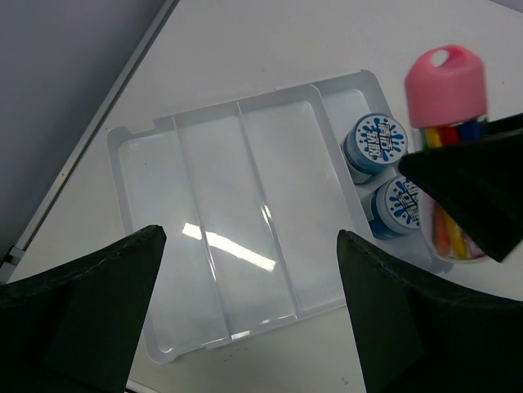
> How much distance separates the camera from the cylinder seen at [445, 91]? Don't use digits.
One hundred seventy-seven millimetres.
> How far to the side of the end effector does the cylinder seen at [445, 91] lie? Don't use digits.
One hundred eight millimetres to the right.
